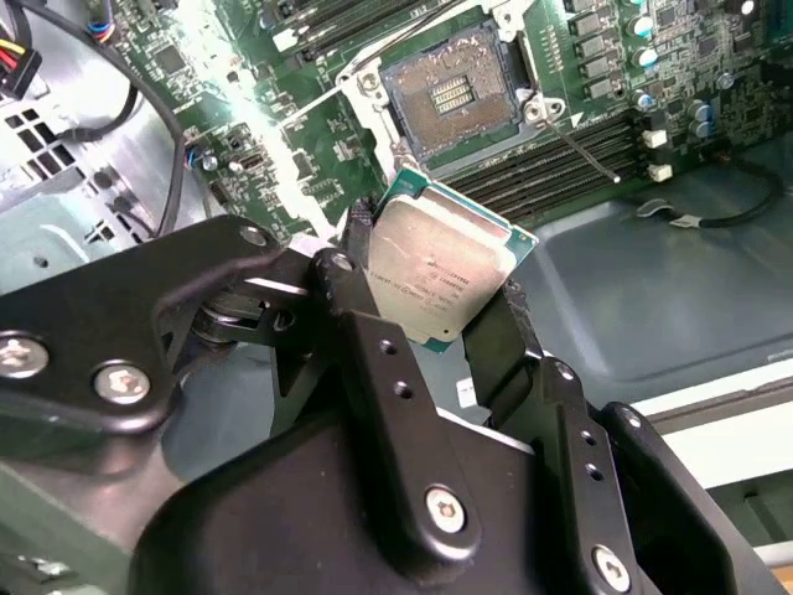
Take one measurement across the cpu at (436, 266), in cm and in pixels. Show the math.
Physical size ≈ 4.2 cm
Edges: (371, 230), (490, 296)
Size in the image = sqrt((490 - 371)^2 + (296 - 230)^2) = 136 px
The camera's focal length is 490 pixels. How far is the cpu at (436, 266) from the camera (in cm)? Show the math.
Distance = focal length * physical size / size in the image = 490 * 4.2 / 136 = 15.1 cm
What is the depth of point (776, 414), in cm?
17.0
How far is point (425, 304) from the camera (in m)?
0.15
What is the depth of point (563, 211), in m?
0.28
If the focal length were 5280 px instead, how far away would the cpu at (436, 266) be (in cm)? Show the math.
Distance = focal length * physical size / size in the image = 5280 * 4.2 / 136 = 163.1 cm
